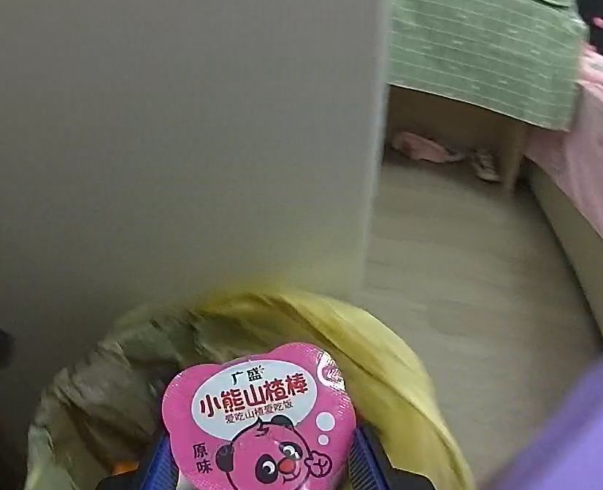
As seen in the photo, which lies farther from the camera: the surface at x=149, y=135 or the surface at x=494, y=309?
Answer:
The surface at x=494, y=309
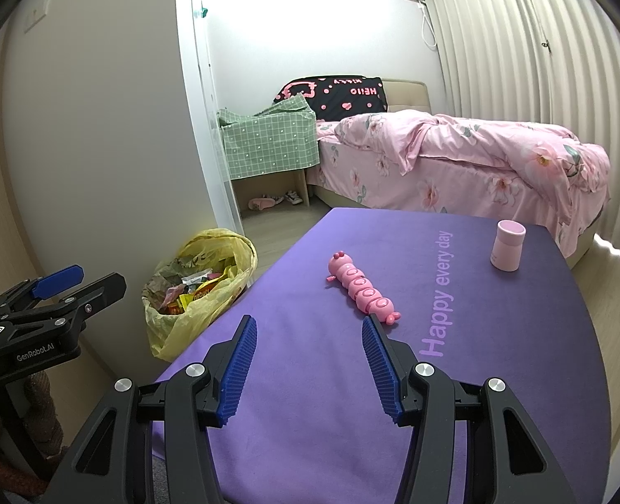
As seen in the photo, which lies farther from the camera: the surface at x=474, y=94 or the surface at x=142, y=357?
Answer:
The surface at x=474, y=94
